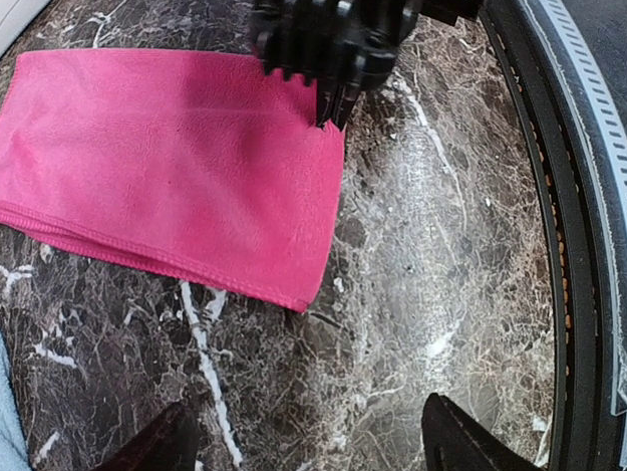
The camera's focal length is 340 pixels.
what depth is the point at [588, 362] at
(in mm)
168 millimeters
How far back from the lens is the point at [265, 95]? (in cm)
18.7 centimeters
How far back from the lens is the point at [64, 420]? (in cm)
15.7 centimeters
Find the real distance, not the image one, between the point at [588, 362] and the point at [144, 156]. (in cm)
31.0 centimeters
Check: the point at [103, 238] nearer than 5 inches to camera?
nope
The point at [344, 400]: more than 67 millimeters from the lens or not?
yep
